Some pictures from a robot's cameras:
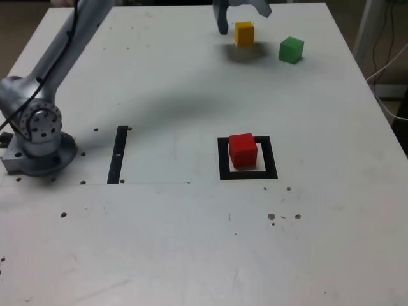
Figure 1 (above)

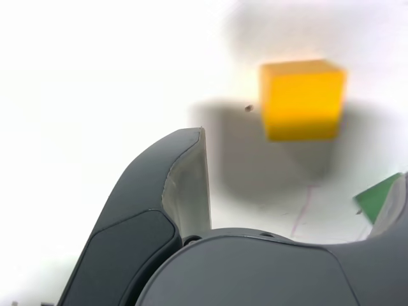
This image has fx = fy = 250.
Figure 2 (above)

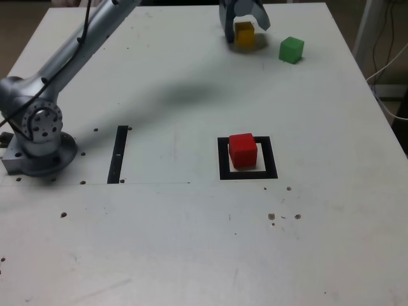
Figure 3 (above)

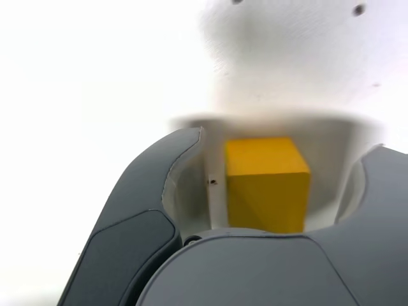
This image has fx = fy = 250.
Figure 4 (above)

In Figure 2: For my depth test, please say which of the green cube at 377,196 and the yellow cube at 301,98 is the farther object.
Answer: the green cube
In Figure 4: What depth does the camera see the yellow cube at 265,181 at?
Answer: around 114 millimetres
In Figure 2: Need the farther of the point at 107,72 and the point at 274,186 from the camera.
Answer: the point at 274,186
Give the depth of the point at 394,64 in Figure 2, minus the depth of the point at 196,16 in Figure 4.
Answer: 38 millimetres
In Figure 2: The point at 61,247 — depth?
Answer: around 283 millimetres
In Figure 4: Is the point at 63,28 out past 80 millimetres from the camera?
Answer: yes
